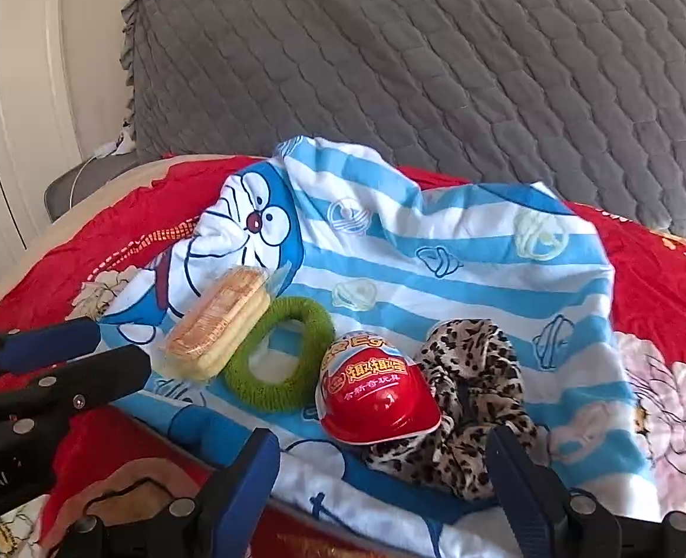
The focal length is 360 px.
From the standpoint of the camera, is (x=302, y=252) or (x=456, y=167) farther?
(x=456, y=167)

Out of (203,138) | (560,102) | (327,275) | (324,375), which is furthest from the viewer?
(203,138)

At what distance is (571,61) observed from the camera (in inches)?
13.60

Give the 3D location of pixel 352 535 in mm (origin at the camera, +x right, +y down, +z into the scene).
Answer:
(1, 94, 110)

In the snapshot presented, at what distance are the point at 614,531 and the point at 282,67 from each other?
629mm

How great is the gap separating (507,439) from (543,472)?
0.71 inches

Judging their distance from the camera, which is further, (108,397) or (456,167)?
(456,167)

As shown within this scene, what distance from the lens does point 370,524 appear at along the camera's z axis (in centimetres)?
11.0

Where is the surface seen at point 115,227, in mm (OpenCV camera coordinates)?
(-271, -72, 369)

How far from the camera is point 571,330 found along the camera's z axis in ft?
0.600

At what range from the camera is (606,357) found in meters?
0.143

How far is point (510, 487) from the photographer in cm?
7.8

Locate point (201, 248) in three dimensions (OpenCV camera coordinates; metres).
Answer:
(-0.104, -0.025, 0.252)

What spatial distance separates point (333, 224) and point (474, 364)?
0.552 ft

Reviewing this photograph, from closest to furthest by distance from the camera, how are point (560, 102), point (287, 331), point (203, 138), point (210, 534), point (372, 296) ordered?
point (210, 534), point (287, 331), point (372, 296), point (560, 102), point (203, 138)

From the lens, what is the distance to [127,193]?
1.609 feet

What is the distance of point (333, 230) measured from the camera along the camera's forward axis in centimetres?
30.4

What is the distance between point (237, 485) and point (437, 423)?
0.094 meters

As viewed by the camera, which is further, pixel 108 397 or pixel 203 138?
pixel 203 138

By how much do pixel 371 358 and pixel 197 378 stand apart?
4.02 inches

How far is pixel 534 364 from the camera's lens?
195 millimetres

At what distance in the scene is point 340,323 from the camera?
242mm
